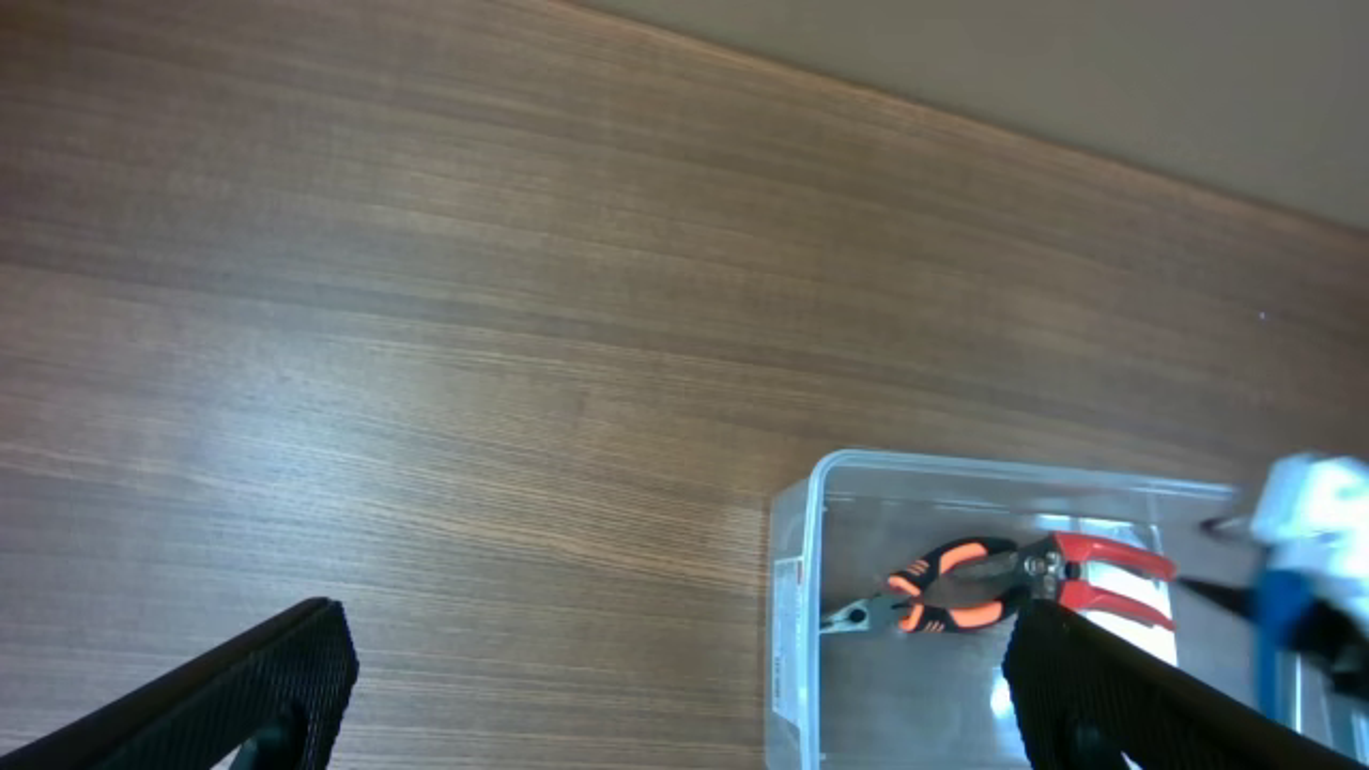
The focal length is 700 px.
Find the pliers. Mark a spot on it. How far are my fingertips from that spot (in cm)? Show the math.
Where the fingertips would meet: pixel (681, 632), depth ≈ 9.5 cm
Pliers: pixel (963, 589), depth ≈ 44.1 cm
Ahead = object depth - fingertip depth = 44.1 - 9.5 = 34.6 cm
Right of the fingertips ≈ 17.6 cm
Down from the fingertips ≈ 9.5 cm
Distance = sqrt(ahead^2 + right^2 + down^2) = sqrt(34.6^2 + 17.6^2 + 9.5^2) = 40.0 cm
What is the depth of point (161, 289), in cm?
39.4
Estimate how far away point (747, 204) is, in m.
0.484
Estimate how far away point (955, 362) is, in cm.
48.4
